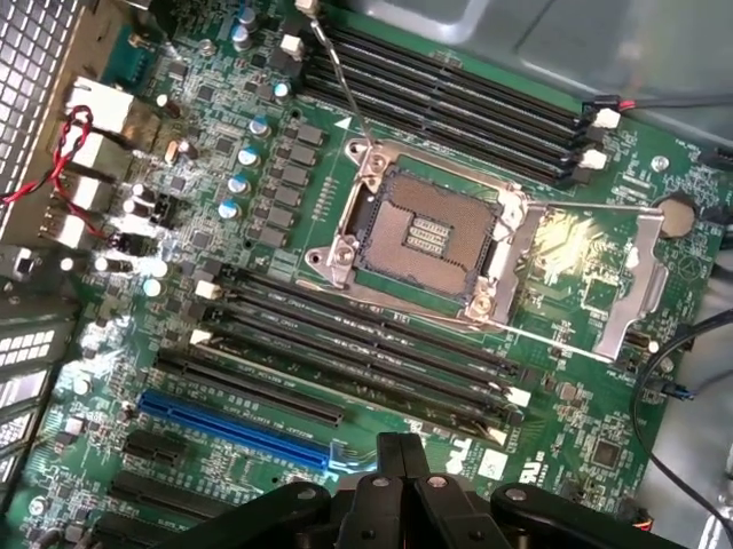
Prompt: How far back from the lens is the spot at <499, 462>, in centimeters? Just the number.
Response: 22.1

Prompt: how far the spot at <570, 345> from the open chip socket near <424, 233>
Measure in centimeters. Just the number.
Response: 9.2

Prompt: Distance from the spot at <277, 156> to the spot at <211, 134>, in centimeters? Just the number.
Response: 3.3

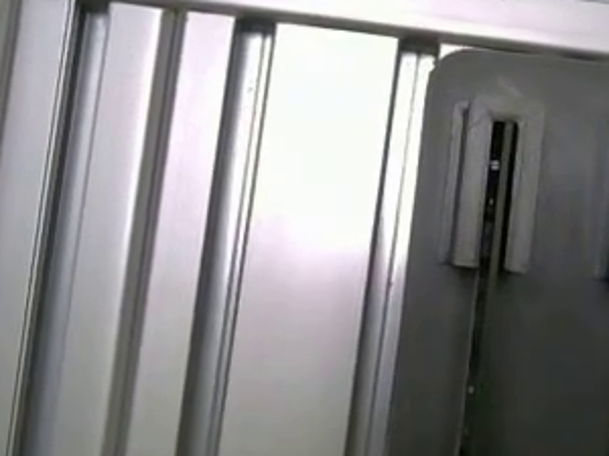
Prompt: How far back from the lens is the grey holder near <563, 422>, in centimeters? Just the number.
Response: 17.4

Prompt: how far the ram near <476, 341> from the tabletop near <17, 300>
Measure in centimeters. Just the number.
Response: 11.1

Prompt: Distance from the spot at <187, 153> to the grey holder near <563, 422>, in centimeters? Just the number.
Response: 10.8

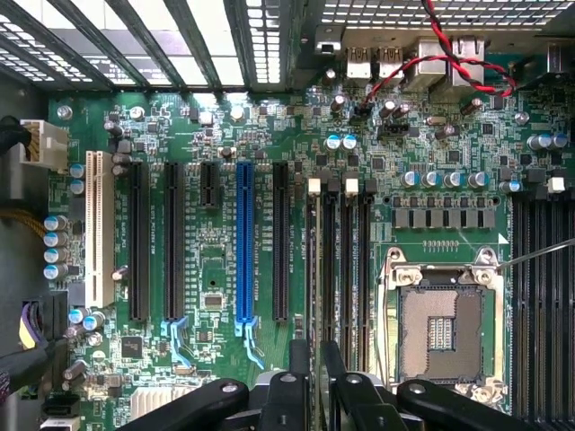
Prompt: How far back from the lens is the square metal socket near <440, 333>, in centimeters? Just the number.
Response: 21.1

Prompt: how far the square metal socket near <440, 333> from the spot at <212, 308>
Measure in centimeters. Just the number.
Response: 13.7

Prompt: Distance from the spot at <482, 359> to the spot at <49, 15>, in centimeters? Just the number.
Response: 27.5

